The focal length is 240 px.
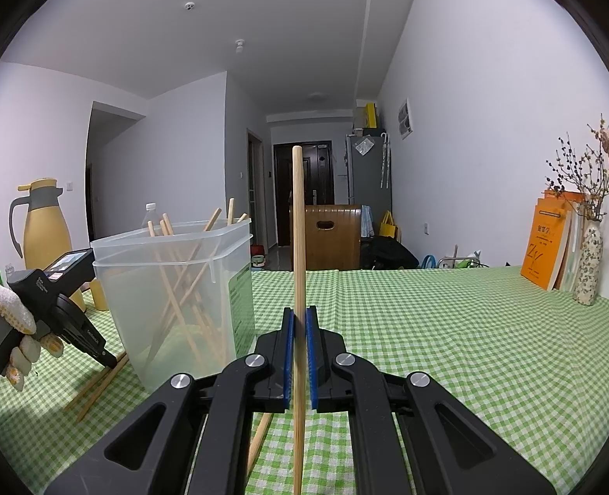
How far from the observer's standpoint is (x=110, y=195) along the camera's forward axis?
113.00 inches

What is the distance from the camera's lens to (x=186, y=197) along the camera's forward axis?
2731 millimetres

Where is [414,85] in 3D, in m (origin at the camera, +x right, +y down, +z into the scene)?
(0.939, -1.386, 1.546)

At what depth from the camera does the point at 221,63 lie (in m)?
2.154

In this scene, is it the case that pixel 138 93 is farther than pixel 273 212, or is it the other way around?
pixel 273 212

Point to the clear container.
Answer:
(173,302)

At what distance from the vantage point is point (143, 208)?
283.7 cm

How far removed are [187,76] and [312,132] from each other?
2.797 m

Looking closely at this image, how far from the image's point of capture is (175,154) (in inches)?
103.79

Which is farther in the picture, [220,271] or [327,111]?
[327,111]

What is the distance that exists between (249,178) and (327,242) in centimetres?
269.5

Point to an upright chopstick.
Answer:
[298, 228]

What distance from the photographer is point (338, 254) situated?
1.272 m

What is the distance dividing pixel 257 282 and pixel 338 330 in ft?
0.963

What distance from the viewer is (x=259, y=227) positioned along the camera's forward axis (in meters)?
4.059

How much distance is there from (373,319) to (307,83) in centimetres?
361.3

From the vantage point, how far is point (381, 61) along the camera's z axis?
6.720 feet

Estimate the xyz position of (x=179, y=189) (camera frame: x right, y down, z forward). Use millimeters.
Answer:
(-1594, -757, 2720)

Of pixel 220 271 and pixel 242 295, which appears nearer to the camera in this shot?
pixel 220 271
